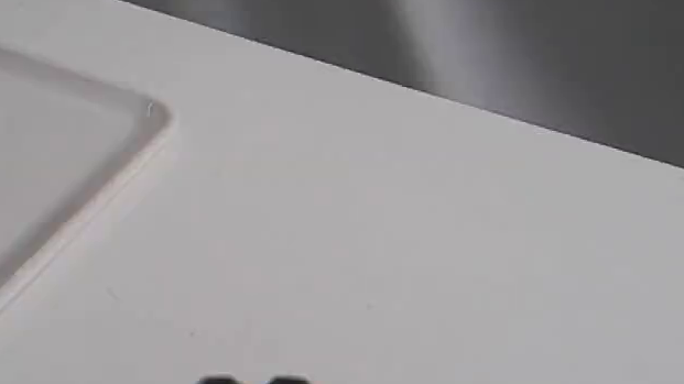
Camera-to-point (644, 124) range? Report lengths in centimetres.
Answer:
Approximately 114.9 centimetres
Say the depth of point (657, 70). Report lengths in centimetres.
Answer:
Approximately 112.3 centimetres
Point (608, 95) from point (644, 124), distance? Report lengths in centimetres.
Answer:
Approximately 5.3 centimetres
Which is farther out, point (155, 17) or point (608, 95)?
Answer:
Point (608, 95)
